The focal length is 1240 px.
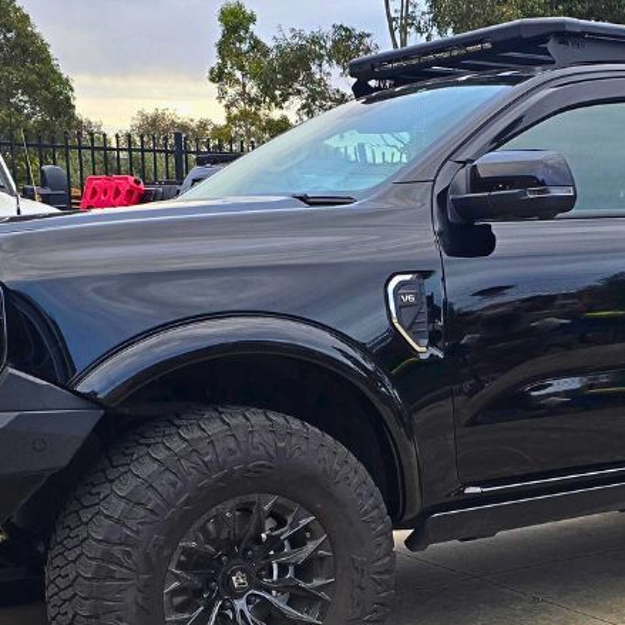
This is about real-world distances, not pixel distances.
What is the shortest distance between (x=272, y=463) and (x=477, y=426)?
0.68m

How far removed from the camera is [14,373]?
2860mm

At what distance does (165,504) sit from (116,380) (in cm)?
31

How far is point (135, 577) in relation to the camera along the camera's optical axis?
2.87 meters

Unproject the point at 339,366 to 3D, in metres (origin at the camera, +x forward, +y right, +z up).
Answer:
(3.13, 0.07, -0.14)

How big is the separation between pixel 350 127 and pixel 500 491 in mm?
1339

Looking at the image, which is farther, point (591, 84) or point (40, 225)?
point (591, 84)

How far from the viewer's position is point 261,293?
10.2 ft

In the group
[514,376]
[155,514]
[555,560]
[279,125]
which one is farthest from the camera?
[279,125]

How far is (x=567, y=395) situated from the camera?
3.53 metres

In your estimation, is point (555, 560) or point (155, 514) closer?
point (155, 514)

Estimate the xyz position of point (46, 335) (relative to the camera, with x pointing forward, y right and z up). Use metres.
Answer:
(2.89, -0.60, -0.05)

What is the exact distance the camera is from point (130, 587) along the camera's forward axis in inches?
113

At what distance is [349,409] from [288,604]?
1.84 ft

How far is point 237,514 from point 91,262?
27.2 inches

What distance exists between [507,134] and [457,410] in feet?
2.84

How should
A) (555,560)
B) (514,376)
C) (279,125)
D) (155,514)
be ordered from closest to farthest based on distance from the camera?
(155,514), (514,376), (555,560), (279,125)

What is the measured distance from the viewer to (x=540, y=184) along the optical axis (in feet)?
10.6

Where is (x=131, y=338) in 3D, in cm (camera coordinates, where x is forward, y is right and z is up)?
(295, -42, -6)

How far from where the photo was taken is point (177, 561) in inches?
116

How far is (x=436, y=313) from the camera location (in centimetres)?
333

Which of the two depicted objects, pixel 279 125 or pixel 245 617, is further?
pixel 279 125

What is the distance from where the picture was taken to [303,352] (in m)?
3.09
